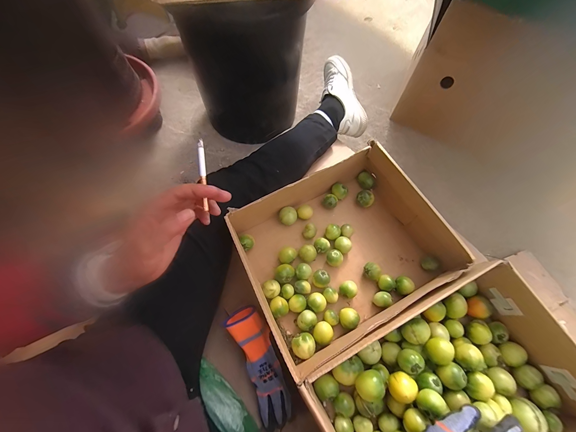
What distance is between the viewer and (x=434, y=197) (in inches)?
28.47

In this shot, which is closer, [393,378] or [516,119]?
[393,378]

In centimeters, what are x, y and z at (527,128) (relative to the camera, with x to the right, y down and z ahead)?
(57.7, -21.2, 62.8)

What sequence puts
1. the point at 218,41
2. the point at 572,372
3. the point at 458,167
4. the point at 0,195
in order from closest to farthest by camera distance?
1. the point at 572,372
2. the point at 218,41
3. the point at 0,195
4. the point at 458,167

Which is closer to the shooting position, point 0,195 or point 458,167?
point 0,195

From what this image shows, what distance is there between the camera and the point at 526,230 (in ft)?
2.160

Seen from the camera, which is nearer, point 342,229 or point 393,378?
point 393,378

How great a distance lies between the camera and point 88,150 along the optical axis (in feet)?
2.102

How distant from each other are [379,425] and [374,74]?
93.9 centimetres

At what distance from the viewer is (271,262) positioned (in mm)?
524

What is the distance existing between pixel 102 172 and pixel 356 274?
672 mm

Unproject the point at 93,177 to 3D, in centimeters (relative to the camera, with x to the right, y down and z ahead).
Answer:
(-49.3, -9.7, 66.3)

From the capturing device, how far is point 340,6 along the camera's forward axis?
1021 millimetres

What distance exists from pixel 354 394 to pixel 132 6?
1159 millimetres

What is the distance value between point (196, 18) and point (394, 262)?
1.897 ft

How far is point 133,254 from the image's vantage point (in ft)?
0.793

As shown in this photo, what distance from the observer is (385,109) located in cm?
81.8

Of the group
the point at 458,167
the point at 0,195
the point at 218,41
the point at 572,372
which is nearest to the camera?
the point at 572,372

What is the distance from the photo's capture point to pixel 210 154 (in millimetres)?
732

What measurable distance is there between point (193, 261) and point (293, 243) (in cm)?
19.5

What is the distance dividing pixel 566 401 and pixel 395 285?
0.301 meters

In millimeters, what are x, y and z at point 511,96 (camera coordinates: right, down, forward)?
(519, -278, 607)

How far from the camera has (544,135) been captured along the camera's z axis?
0.624m
